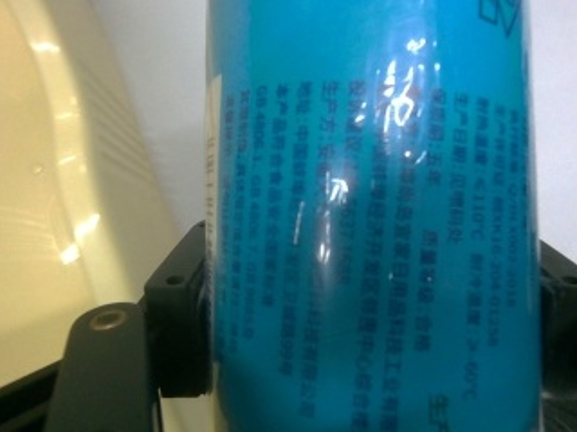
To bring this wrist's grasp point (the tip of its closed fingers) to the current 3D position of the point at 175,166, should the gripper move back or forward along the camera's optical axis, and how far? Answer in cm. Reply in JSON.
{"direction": "forward", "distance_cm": 15.9}

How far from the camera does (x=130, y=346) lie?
0.210 ft

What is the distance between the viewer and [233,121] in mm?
63

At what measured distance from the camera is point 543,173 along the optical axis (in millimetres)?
291

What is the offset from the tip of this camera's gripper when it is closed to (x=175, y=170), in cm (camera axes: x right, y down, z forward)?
(-9.3, -3.9, 15.9)

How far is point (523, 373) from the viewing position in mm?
58

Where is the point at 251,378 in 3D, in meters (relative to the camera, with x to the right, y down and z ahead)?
(-0.006, 0.025, 0.061)

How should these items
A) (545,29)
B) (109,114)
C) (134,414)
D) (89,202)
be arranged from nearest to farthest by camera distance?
(134,414), (89,202), (109,114), (545,29)

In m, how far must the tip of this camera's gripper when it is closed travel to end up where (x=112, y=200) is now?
0.172

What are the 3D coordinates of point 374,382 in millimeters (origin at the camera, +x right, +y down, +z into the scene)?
(12, 23, 54)

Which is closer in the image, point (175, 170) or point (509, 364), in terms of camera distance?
point (509, 364)

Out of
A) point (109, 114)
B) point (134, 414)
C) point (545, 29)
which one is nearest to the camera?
point (134, 414)

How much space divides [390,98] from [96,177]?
0.221 m

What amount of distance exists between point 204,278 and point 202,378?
1.9 centimetres

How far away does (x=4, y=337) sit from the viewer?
0.850ft

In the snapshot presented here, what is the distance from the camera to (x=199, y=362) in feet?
0.248

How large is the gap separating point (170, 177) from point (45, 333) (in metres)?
0.128

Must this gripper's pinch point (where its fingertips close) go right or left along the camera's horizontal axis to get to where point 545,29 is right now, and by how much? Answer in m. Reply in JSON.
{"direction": "right", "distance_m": 0.187}

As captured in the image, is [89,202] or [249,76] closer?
[249,76]

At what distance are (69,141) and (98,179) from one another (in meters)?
0.031

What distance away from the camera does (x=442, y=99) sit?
0.166ft

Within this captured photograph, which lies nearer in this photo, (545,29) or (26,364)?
(26,364)

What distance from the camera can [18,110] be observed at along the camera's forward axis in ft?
0.868

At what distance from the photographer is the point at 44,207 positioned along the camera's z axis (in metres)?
0.263

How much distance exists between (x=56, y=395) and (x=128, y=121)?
23.9 cm

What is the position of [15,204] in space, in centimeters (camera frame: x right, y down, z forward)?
(-17.5, -0.8, 26.2)
